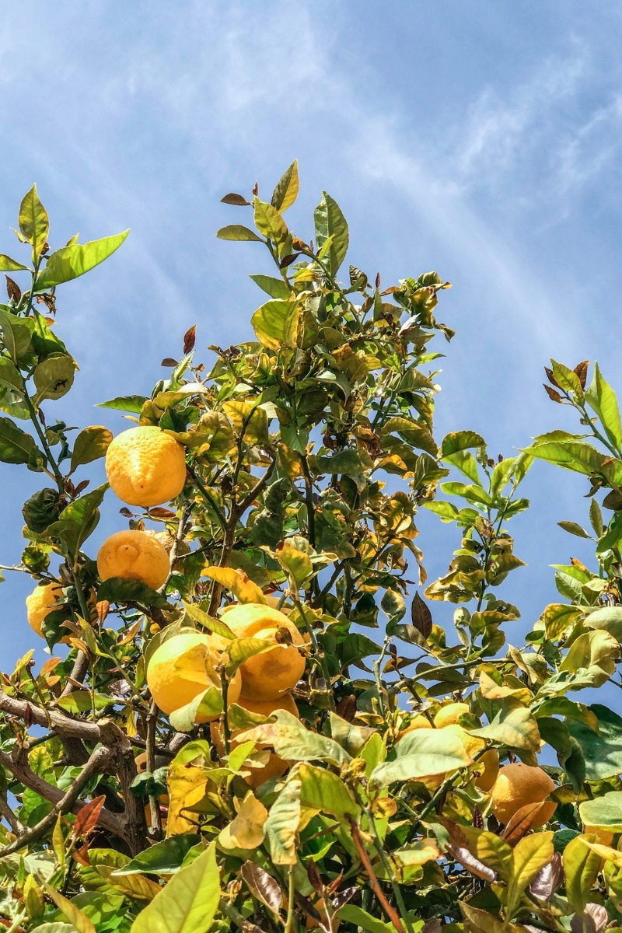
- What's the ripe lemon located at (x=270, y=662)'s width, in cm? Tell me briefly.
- Something like 6.6 centimeters.
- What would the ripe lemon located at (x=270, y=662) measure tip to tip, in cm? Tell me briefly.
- Approximately 9.4 centimeters.
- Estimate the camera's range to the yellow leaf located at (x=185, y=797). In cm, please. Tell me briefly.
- I'd estimate 109.8 centimeters.
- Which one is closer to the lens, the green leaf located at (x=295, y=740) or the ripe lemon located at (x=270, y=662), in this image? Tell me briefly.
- The green leaf.
